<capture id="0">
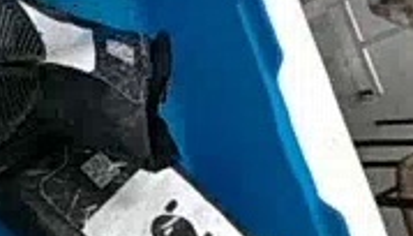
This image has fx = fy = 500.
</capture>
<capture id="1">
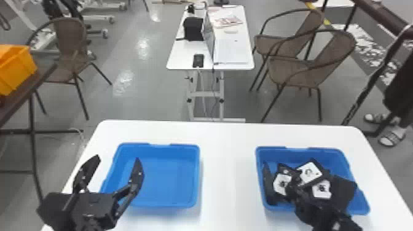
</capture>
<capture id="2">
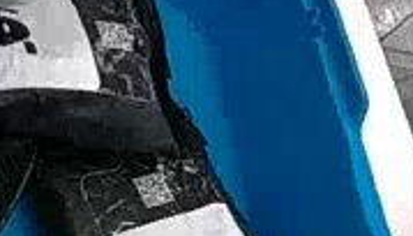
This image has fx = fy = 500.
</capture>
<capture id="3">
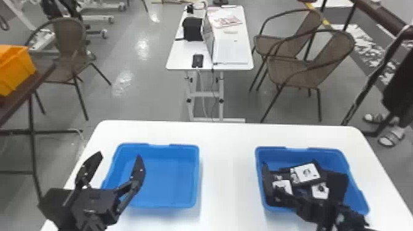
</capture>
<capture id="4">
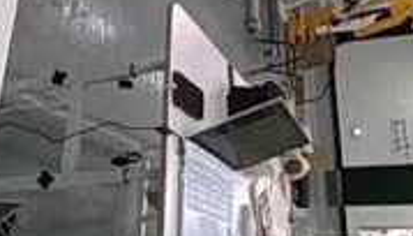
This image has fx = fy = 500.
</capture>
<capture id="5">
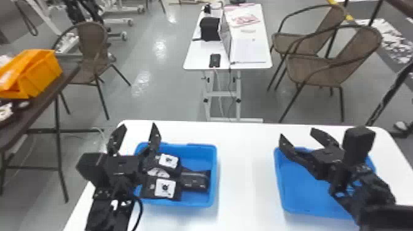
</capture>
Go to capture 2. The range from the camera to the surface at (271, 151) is 26.0 cm.
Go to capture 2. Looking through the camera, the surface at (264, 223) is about 26.0 cm away.
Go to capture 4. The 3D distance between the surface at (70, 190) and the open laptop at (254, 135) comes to 96.3 cm.
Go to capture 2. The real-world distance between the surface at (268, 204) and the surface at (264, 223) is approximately 1.0 cm.
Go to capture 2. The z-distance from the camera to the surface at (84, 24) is 18.5 cm.
